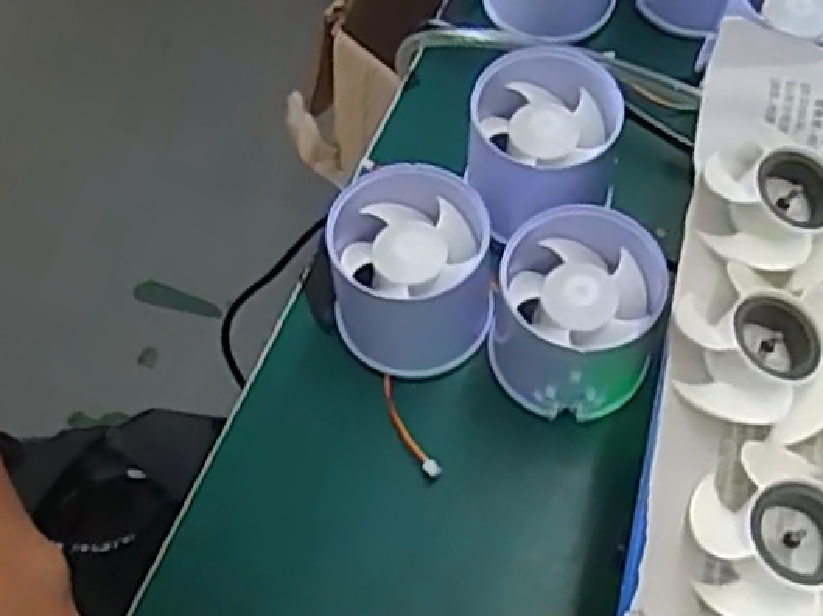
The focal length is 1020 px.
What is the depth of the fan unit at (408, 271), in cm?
34.5
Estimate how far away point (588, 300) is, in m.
0.312
